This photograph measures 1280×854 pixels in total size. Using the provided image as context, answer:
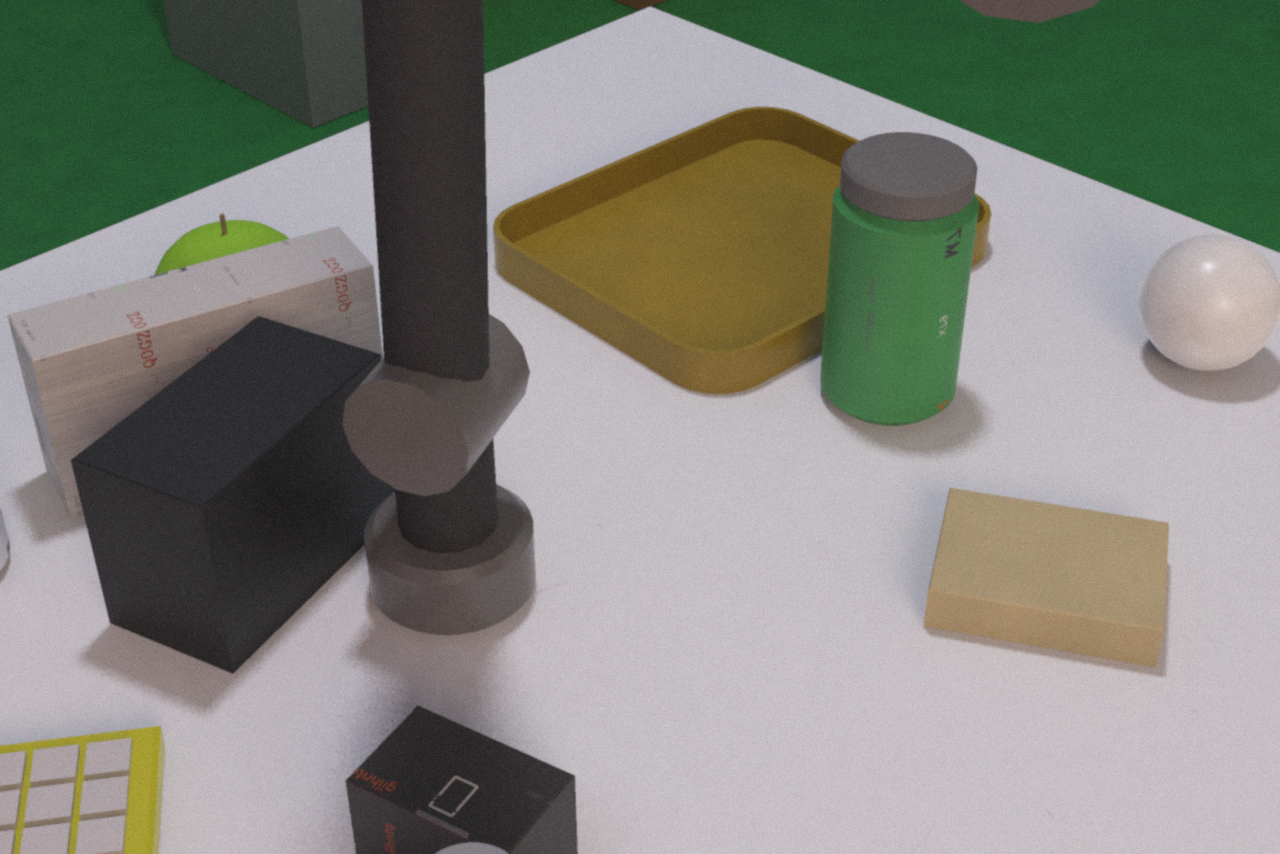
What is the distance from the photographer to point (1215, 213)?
2347 millimetres

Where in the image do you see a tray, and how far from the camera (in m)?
(695, 248), 0.972 m

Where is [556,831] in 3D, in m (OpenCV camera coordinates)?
(-0.028, 0.138, 0.603)

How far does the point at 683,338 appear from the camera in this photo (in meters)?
0.900

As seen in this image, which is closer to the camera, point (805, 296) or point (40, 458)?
point (40, 458)

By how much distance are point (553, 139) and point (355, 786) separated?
22.45 inches

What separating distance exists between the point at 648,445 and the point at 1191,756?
285mm

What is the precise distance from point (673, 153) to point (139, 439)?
17.32 inches

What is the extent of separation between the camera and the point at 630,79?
1152 millimetres

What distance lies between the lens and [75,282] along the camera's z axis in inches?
37.41

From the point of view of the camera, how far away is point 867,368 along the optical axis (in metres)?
0.821

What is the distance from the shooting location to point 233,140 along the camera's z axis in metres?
2.521

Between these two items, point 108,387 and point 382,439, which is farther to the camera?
point 108,387

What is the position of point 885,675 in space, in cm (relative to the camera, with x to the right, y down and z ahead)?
(9.8, 9.9, 70.8)

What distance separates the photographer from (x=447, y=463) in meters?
0.672

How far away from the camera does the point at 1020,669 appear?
0.710m

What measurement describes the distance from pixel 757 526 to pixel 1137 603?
0.547 ft

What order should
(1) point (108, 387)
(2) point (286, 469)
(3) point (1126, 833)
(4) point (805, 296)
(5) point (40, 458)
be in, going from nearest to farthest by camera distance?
(3) point (1126, 833), (2) point (286, 469), (1) point (108, 387), (5) point (40, 458), (4) point (805, 296)
